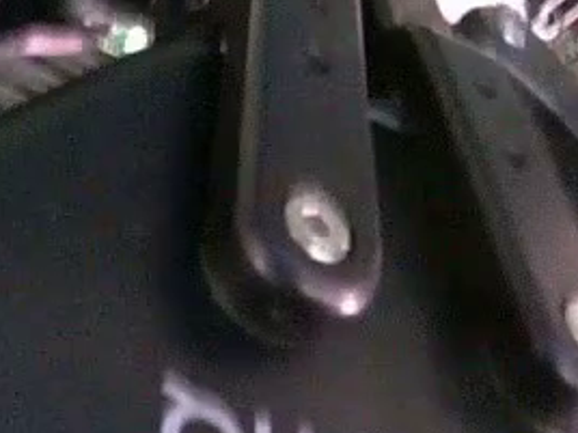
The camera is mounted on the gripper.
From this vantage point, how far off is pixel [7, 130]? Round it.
Approx. 6 cm.
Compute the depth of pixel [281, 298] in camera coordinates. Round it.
Approx. 6 cm.
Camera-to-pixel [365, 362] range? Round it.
Approx. 7 cm.
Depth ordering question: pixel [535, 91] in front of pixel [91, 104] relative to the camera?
No.
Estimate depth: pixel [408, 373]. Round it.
Approx. 7 cm.
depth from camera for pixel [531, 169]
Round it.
Approx. 9 cm.
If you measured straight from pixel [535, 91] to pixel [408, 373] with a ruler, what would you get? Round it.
Approx. 5 cm.
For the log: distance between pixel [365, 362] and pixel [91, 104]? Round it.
Approx. 3 cm.
